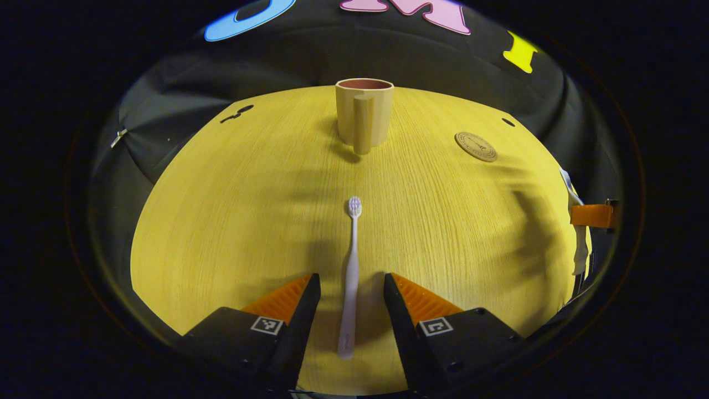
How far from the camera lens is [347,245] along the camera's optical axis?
0.158m

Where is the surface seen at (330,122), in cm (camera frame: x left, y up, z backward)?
(4.0, 16.2, -27.8)

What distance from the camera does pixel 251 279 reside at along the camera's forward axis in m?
0.135

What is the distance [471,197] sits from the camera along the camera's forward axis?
0.620 feet

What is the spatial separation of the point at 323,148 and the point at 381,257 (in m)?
0.179

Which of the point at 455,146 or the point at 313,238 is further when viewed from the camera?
the point at 455,146

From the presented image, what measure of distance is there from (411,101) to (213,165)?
0.442 metres

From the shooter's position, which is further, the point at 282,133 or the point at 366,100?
the point at 282,133

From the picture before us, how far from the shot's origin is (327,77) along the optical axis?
0.395m

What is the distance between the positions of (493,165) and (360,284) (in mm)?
293

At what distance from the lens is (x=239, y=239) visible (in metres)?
0.159

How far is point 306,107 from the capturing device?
32.1 cm

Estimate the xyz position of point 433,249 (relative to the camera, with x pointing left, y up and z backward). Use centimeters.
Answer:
(-7.7, -5.0, -15.3)

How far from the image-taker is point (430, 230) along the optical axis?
16.5cm

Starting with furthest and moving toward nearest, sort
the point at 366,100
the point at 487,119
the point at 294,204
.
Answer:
the point at 487,119 → the point at 294,204 → the point at 366,100

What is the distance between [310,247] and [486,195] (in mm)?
229

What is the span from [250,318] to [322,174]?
0.600 feet

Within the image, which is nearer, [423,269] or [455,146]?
[423,269]

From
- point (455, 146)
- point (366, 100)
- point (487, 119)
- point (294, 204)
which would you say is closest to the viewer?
point (366, 100)

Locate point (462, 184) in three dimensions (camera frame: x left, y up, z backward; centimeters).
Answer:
(-14.3, 2.8, -20.0)

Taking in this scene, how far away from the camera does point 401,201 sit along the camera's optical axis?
0.608 ft

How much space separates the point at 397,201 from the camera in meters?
0.185

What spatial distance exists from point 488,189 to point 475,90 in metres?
0.464
